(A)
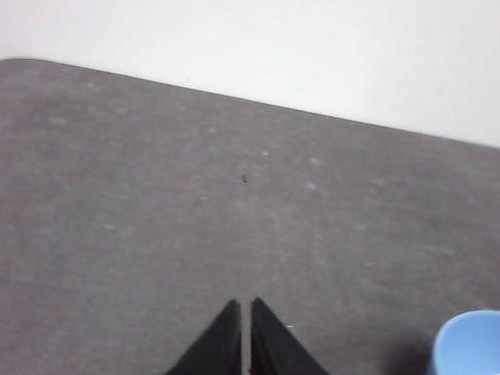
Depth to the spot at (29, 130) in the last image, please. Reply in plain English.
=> In camera coordinates, the spot at (29, 130) in the last image has a depth of 0.475 meters.
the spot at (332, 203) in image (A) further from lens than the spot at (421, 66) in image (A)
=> Nope
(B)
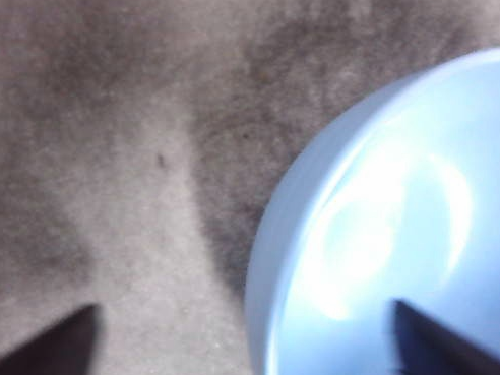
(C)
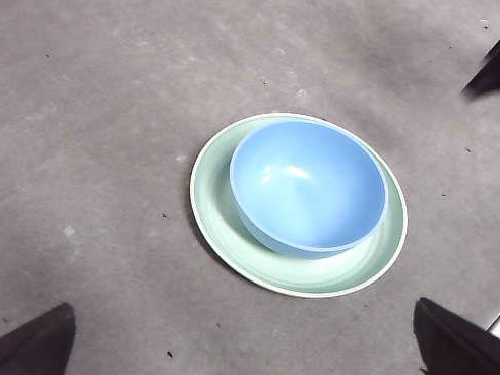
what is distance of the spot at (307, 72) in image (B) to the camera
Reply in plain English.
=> The distance from the camera to the spot at (307, 72) in image (B) comes out to 0.154 meters.
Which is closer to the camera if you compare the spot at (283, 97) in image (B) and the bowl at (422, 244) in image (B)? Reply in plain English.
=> In the comparison between the spot at (283, 97) in image (B) and the bowl at (422, 244) in image (B), the closer to the camera is the spot at (283, 97) in image (B).
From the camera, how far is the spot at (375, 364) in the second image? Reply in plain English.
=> The spot at (375, 364) in the second image is at a depth of 0.168 meters.
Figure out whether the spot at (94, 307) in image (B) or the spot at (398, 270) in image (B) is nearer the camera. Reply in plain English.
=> For the spot at (398, 270) in image (B) versus the spot at (94, 307) in image (B), closer to the camera is the spot at (94, 307) in image (B).
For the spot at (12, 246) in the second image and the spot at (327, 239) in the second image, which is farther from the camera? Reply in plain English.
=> Of the two, the spot at (12, 246) in the second image and the spot at (327, 239) in the second image, the farther is the spot at (327, 239) in the second image.
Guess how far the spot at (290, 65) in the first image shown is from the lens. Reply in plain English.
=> The spot at (290, 65) in the first image shown is at a depth of 0.703 meters.
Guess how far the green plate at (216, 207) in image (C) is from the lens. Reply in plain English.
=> The distance from the camera to the green plate at (216, 207) in image (C) is 0.418 meters.
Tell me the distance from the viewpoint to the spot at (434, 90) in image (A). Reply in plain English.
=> The distance from the camera to the spot at (434, 90) in image (A) comes out to 0.737 meters.
